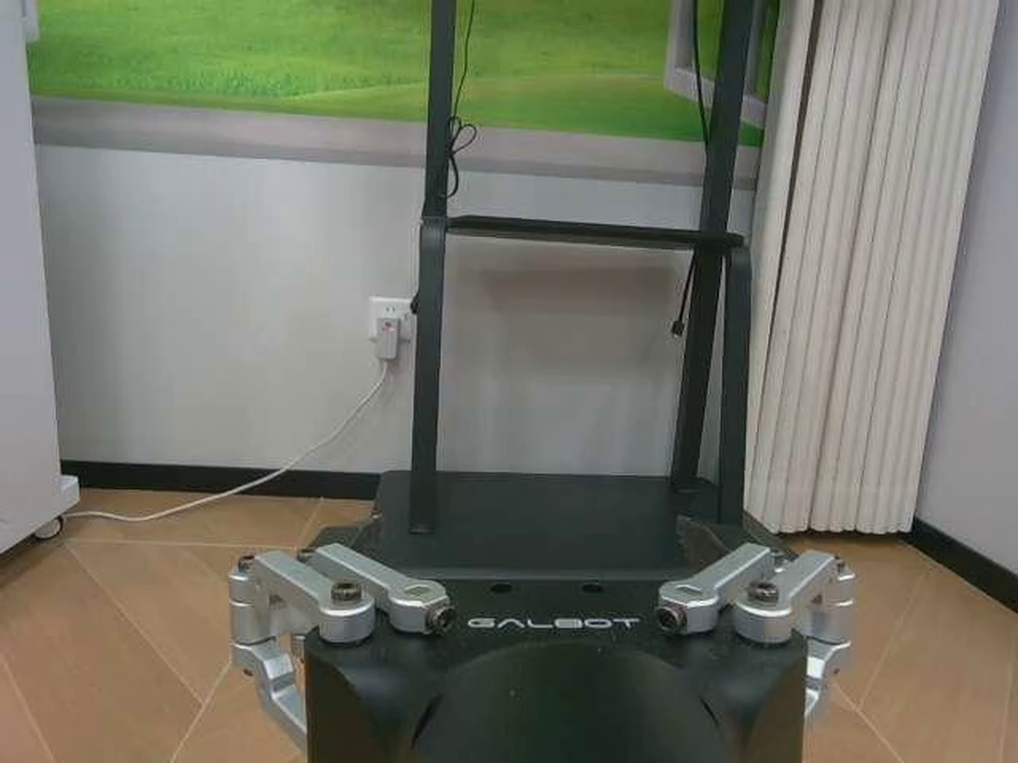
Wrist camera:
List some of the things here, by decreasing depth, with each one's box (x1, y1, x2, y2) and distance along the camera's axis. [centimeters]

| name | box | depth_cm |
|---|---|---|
| white wall socket | [367, 296, 414, 342] | 126.2 |
| white power plug | [374, 318, 402, 361] | 124.7 |
| black cable | [445, 0, 479, 200] | 119.4 |
| white curtain | [746, 0, 997, 533] | 111.5 |
| black metal stand | [379, 0, 754, 534] | 100.3 |

